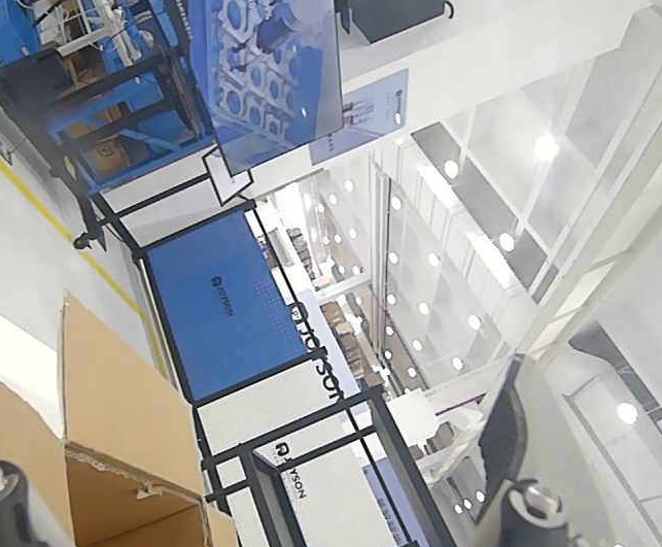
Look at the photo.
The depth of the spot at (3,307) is 1.8 m.
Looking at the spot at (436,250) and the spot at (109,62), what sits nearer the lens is the spot at (109,62).
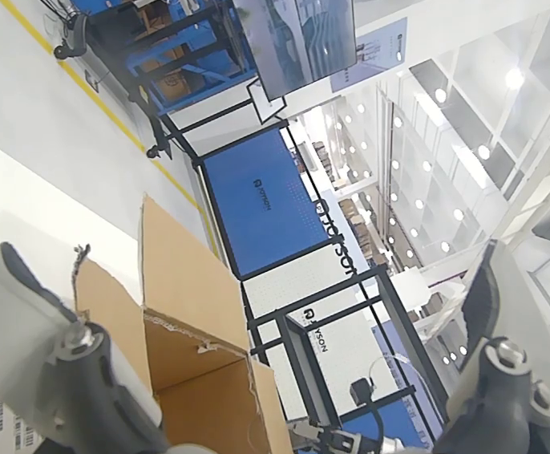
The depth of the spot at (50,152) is 1.8 m.
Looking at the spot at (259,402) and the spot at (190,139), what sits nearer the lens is the spot at (259,402).
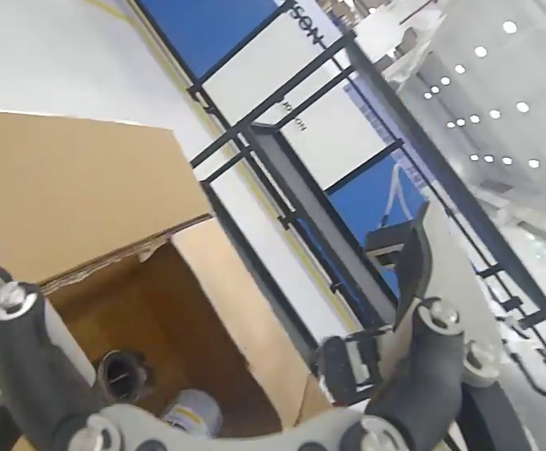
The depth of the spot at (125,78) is 2.4 m.
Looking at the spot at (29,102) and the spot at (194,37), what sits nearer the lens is the spot at (29,102).
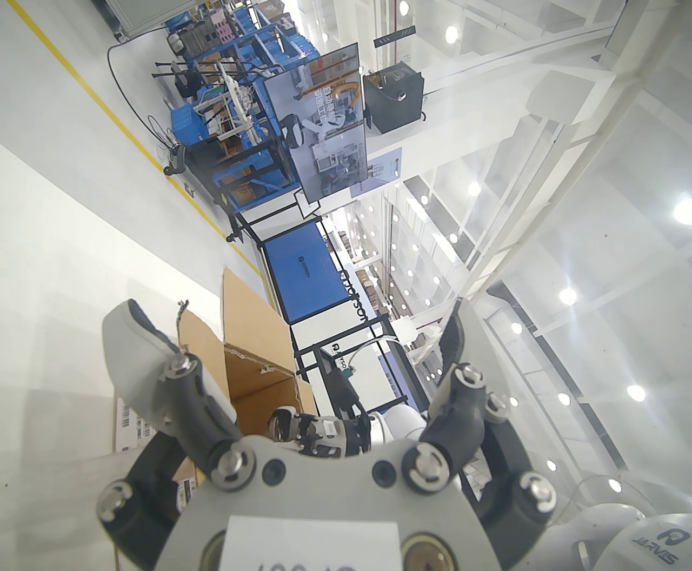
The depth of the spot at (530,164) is 5.9 m.
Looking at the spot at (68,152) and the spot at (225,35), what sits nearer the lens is the spot at (68,152).
